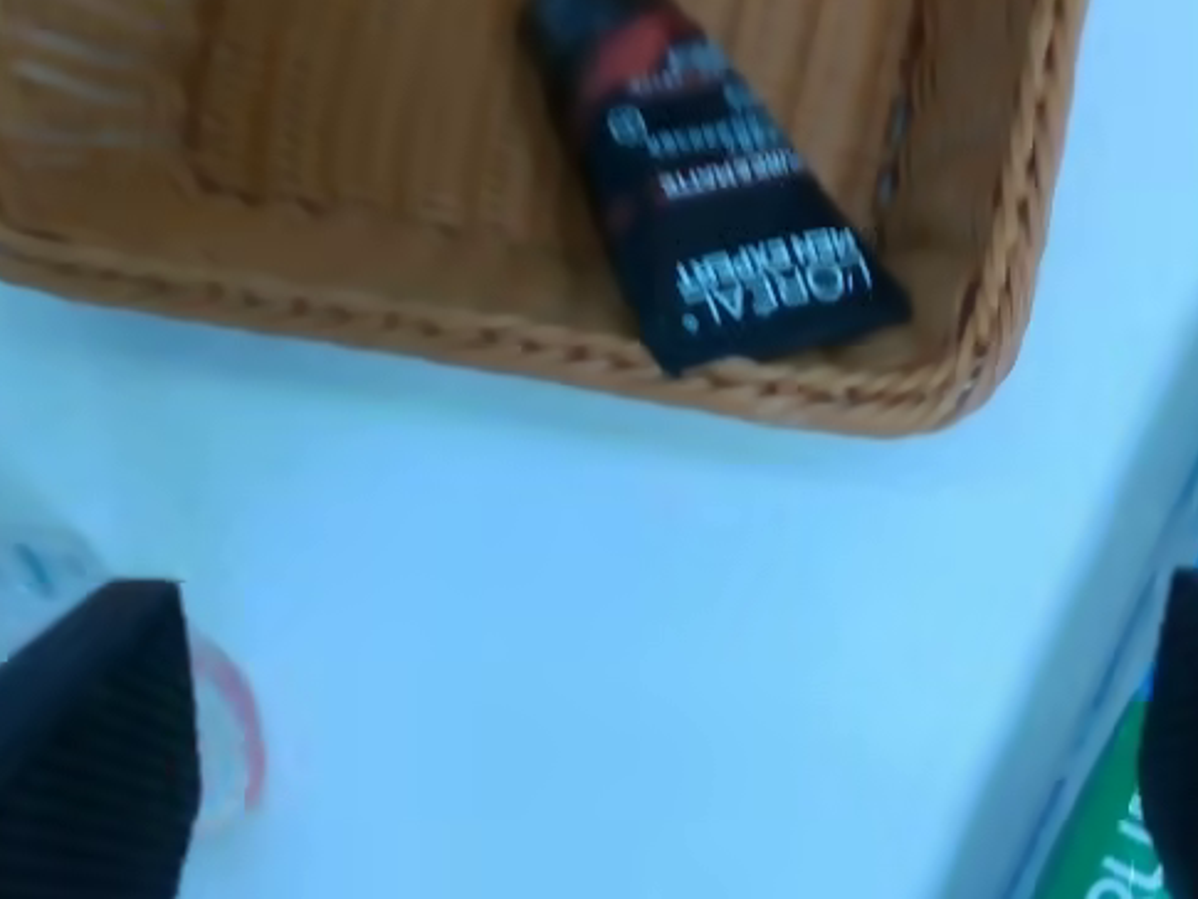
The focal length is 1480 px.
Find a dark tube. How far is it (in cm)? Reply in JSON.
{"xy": [734, 258], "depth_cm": 36.7}
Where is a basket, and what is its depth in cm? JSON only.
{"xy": [240, 97], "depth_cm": 46.0}
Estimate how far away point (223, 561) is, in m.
0.467
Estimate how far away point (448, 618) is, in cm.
45.6
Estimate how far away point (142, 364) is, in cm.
47.6
